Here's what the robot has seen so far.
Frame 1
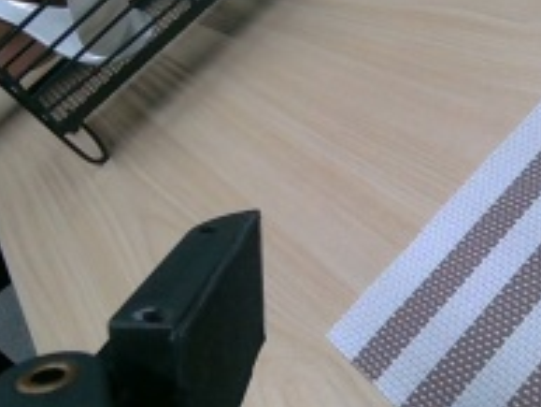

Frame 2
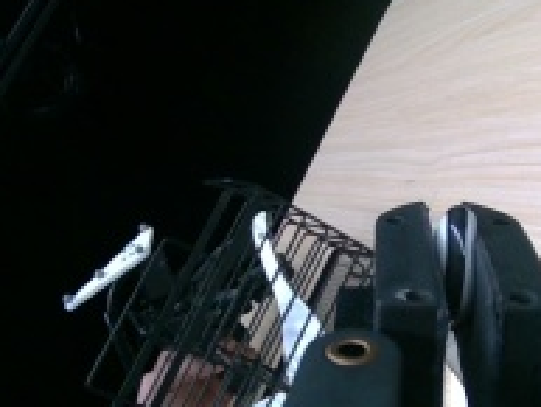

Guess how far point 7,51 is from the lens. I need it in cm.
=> 110.8 cm
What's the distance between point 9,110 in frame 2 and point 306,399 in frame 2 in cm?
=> 117.3 cm
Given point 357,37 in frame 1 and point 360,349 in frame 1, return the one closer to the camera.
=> Point 360,349 in frame 1
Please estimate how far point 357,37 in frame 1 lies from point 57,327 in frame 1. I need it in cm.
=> 18.5 cm
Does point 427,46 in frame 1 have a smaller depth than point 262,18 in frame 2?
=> Yes
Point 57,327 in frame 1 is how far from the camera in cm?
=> 27.7 cm
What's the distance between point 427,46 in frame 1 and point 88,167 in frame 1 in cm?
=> 20.4 cm
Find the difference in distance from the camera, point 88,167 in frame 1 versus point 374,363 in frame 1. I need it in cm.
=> 19.1 cm
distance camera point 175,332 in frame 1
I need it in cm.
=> 7.0 cm
